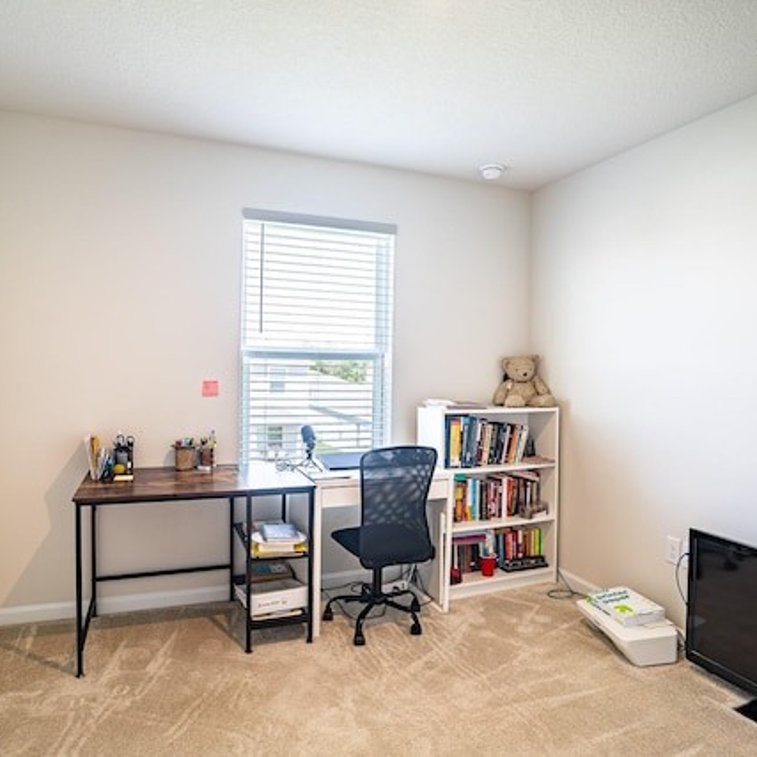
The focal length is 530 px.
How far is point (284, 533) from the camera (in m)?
2.779
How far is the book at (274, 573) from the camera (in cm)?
287.1
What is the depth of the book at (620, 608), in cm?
272.4
